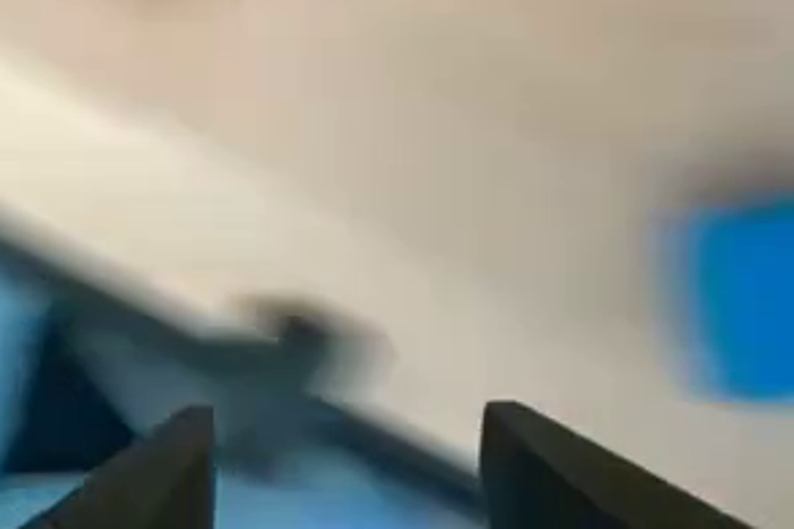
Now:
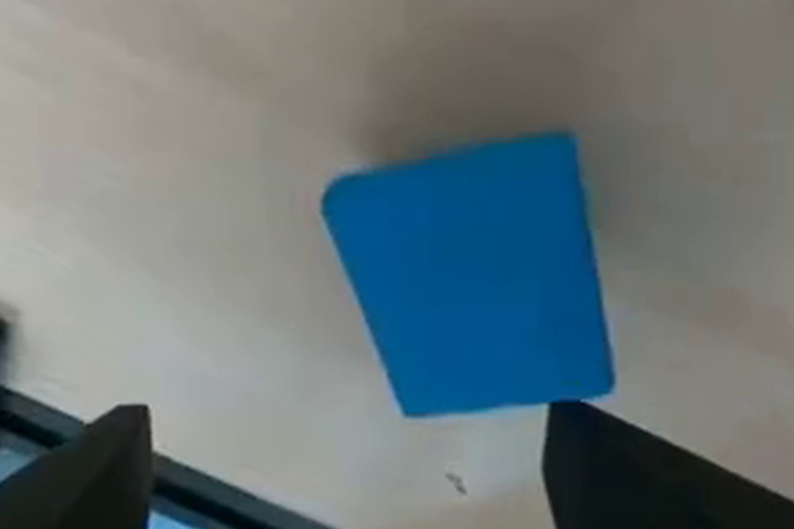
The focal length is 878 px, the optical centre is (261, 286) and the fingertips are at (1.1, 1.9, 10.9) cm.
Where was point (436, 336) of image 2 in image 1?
[764, 331]
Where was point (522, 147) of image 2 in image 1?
out of view
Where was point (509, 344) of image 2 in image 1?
out of view
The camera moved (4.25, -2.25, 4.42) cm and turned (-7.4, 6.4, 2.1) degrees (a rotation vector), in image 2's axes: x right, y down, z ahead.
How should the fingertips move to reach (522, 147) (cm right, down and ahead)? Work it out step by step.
In image 1: out of view, so can't triangulate
Estimated depth ≈ 9.7 cm
Right of the camera = (x − centre x) × depth / focal length = (522 − 261) × 9.7 / 878 = 2.9 cm
Down from the camera = (y − centre y) × depth / focal length = (147 − 286) × 9.7 / 878 = -1.5 cm
From the fingertips = (right, down, depth) − fingertips = (2.9, -1.5, 9.7) − (1.1, 1.9, 10.9) = (1.8, -3.4, -1.2) cm
Between the fingers? no
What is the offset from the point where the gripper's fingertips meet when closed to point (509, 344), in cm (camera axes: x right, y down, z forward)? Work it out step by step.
In image 1: out of view, so can't triangulate
Estimated depth ≈ 11.2 cm
Right of the camera = (x − centre x) × depth / focal length = (509 − 261) × 11.2 / 878 = 3.2 cm
Down from the camera = (y − centre y) × depth / focal length = (344 − 286) × 11.2 / 878 = 0.7 cm
From the fingertips = (right, down, depth) − fingertips = (3.2, 0.7, 11.2) − (1.1, 1.9, 10.9) = (2.1, -1.2, 0.3) cm
Between the fingers? maybe
